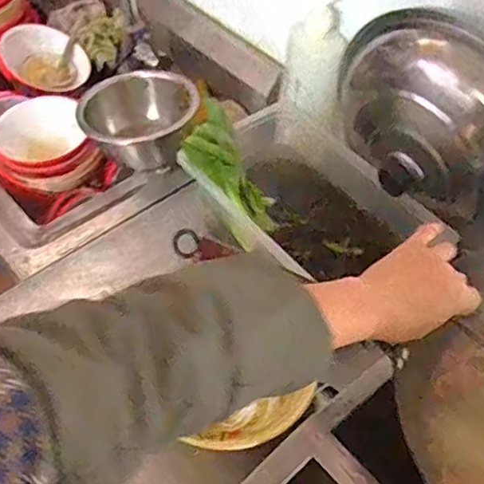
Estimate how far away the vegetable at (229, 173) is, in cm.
80.9
